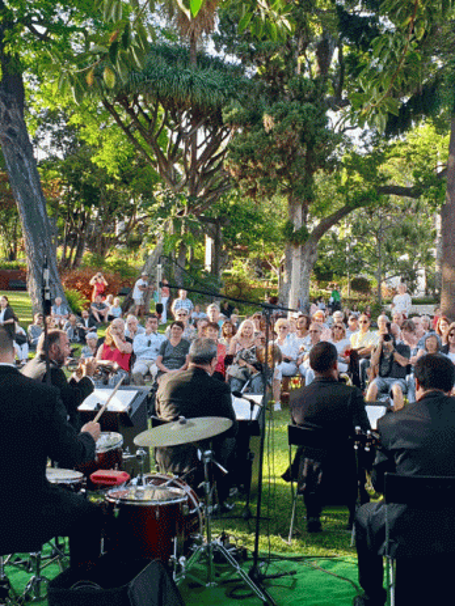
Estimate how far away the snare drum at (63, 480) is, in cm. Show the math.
Endpoints: (45, 471), (85, 485)
Physical span ≈ 27.5 cm
Apparent span = √((85 − 45)² + (485 − 471)²) = 42 px
Focal length ≈ 810 px
Depth = focal length × physical span ÷ apparent span = 810 × 27.5 ÷ 42 = 530.4 cm
